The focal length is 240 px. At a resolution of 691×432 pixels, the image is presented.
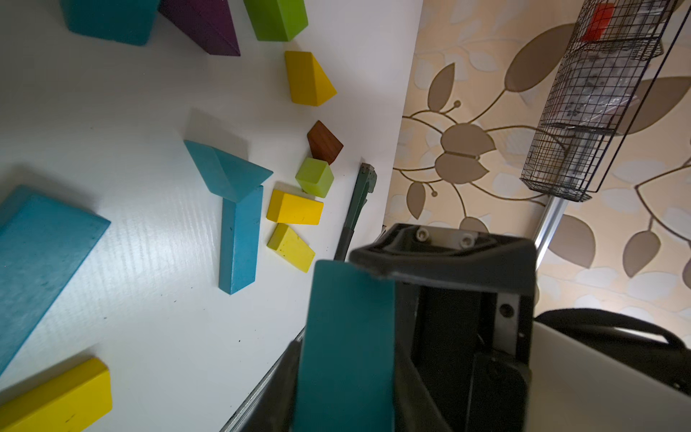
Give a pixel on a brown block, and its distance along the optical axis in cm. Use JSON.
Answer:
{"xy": [324, 142], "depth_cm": 28.3}

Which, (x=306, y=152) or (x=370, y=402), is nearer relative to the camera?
(x=370, y=402)

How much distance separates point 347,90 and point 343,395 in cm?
33.6

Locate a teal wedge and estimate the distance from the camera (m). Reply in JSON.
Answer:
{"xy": [228, 170], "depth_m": 0.158}

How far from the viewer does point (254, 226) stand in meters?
0.215

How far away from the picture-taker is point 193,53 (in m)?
0.148

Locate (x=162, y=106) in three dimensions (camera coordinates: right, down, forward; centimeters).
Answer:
(-10.6, -6.0, 14.0)

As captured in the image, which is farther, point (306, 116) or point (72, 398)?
point (306, 116)

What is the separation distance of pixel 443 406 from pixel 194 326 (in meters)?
0.192

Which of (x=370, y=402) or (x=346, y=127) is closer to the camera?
(x=370, y=402)

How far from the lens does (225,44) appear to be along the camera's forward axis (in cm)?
13.9

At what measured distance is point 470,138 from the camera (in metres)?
0.639

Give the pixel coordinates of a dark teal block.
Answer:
[347, 373]

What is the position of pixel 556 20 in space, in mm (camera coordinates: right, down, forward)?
(447, -386, 509)

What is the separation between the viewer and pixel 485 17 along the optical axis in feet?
1.830

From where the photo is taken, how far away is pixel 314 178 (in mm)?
268

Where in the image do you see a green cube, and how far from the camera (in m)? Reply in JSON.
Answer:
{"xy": [315, 176], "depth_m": 0.269}

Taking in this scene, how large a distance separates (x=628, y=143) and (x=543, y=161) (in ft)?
0.500

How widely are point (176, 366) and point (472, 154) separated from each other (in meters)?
0.711

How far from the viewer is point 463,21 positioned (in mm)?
576

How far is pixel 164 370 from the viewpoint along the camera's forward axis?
185mm
